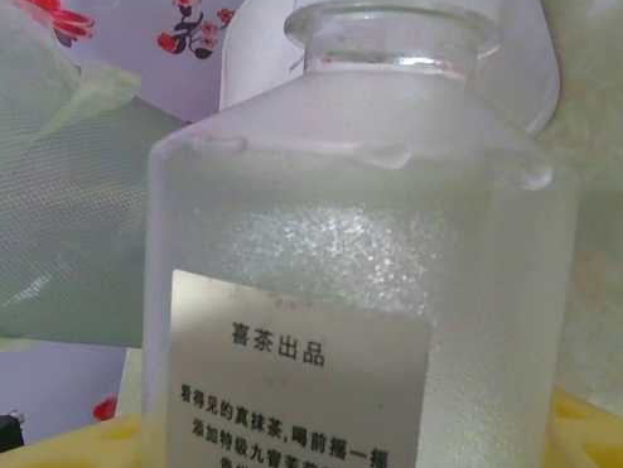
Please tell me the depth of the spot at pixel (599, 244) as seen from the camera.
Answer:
252 mm
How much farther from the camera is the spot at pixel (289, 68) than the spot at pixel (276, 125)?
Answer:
302 mm
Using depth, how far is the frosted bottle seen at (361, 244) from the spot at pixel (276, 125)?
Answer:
20 mm
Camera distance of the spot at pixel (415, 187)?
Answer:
56 mm
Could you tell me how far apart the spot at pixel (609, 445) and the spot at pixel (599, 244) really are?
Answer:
216 mm
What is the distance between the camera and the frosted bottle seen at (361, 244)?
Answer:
57 mm
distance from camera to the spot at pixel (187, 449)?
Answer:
66 mm
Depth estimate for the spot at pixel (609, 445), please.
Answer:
67 mm
